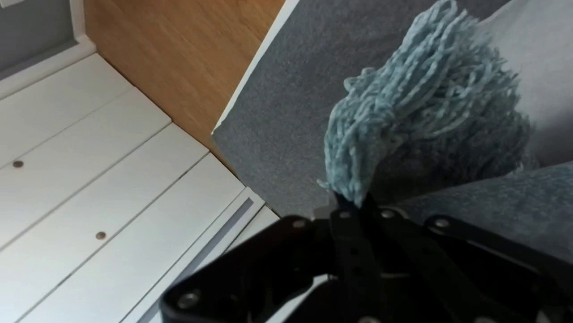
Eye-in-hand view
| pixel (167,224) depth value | 2.09 meters |
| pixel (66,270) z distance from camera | 1.79 meters |
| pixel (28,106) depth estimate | 2.05 meters |
